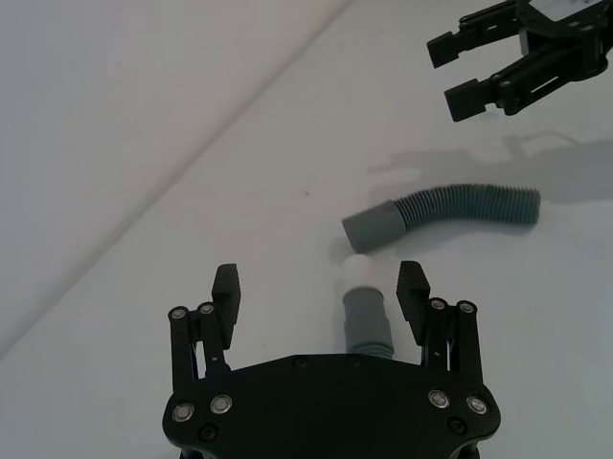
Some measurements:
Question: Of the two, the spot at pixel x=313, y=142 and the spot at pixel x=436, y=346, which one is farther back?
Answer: spot at pixel x=313, y=142

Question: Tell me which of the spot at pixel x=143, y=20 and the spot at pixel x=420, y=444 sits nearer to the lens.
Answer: spot at pixel x=420, y=444

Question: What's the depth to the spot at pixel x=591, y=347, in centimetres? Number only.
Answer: 20.1

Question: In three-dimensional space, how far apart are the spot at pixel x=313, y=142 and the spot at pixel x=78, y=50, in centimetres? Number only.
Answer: 22.8

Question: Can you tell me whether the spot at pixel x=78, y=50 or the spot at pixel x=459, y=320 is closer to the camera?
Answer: spot at pixel x=459, y=320

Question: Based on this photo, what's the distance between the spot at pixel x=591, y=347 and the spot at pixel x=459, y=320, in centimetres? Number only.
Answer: 13.1

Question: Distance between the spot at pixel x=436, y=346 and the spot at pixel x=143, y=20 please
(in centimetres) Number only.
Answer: 38.7

